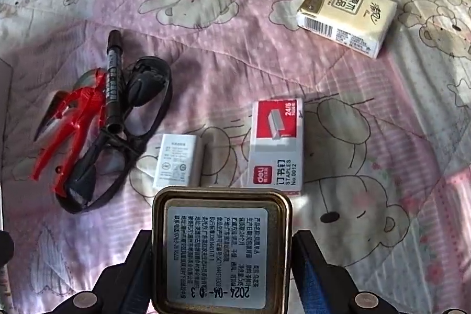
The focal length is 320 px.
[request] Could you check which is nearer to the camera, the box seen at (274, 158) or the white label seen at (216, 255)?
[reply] The white label
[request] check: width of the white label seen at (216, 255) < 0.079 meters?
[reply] Yes
